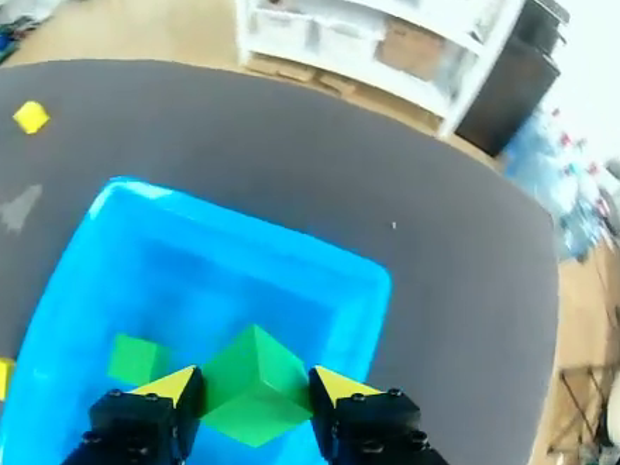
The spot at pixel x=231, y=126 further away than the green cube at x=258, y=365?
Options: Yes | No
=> Yes
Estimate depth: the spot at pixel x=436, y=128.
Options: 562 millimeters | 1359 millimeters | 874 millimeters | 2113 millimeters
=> 1359 millimeters
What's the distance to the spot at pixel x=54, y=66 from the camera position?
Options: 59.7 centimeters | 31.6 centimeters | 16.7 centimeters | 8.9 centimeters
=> 31.6 centimeters
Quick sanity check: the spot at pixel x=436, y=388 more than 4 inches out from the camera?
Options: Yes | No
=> Yes
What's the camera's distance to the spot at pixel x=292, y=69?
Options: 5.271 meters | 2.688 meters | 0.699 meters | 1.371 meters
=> 1.371 meters
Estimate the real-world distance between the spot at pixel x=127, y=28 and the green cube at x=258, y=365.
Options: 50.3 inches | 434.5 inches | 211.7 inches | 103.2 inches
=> 103.2 inches
